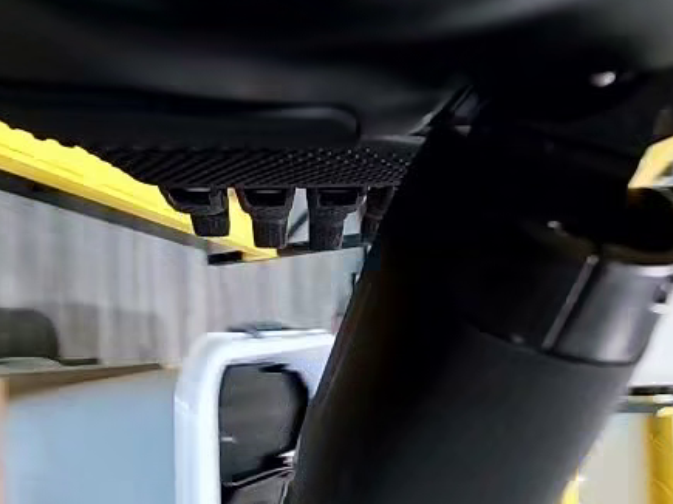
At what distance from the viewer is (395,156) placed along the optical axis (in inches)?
2.78

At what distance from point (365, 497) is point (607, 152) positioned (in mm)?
46

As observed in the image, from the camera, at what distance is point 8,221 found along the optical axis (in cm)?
70.5

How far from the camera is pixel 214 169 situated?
0.260ft

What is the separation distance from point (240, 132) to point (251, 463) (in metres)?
0.52

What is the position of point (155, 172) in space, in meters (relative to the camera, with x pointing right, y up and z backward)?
(-0.032, 0.014, -0.081)

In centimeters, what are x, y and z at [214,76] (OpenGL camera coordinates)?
(-1.4, 1.9, -5.2)

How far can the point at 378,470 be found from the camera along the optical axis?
0.170ft

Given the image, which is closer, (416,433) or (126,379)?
(416,433)

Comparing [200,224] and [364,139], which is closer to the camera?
[364,139]

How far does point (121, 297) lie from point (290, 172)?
940mm

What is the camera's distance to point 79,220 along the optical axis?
2.752 feet

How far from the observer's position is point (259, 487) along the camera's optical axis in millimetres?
512

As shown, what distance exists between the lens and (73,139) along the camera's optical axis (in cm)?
6.4

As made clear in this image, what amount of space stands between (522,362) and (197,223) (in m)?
0.11

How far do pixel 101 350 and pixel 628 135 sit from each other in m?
0.95

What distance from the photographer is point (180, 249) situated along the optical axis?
1121 mm

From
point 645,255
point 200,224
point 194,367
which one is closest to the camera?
point 645,255

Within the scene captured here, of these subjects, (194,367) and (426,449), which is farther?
(194,367)

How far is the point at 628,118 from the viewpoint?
0.05 metres

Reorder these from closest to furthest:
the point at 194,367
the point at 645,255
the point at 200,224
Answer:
the point at 645,255 < the point at 200,224 < the point at 194,367

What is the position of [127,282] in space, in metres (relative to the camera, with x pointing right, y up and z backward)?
(-0.432, -0.064, -0.937)

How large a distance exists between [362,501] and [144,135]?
53 millimetres
